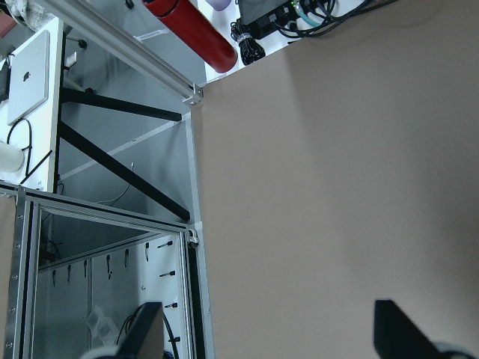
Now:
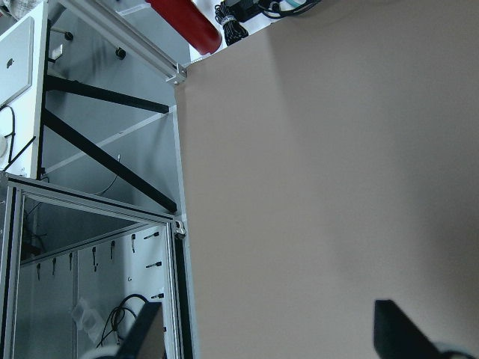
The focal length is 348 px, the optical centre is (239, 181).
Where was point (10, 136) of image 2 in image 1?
[27, 149]
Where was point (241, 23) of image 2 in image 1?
[257, 40]
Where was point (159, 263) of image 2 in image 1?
[173, 272]
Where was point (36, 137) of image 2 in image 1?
[52, 151]
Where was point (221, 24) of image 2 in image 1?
[237, 41]
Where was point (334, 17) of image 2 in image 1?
[354, 38]
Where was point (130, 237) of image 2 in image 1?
[144, 245]
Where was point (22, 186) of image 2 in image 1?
[39, 200]
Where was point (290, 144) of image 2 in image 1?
[309, 168]
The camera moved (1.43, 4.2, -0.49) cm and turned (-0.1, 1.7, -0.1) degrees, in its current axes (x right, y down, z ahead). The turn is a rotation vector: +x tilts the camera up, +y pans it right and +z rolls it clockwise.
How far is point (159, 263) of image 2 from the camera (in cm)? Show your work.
Same point in image 1: (173, 272)
Lens distortion: small
With the camera's turn undone = (173, 272) rotated by (0.1, -1.7, 0.1) degrees = (162, 272)
Disparity in y = 272 − 263 = 9 px, too small to triangulate
Depth ≈ 172.2 cm
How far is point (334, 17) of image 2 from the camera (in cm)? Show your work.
Same point in image 1: (354, 38)
Lens distortion: small
With the camera's turn undone = (354, 38) rotated by (0.1, -1.7, 0.1) degrees = (343, 39)
Disparity in y = 39 − 17 = 22 px
Pixels from centre = 39 − 181 = -142 px
Depth = (focal length × move down − pixels from centre × move ahead) / disparity = (348 × 4.2 − (-142) × (-0.49)) / 22 = (1461.6 − 69.58) / 22 = 1392.02 / 22 = 63.3 cm
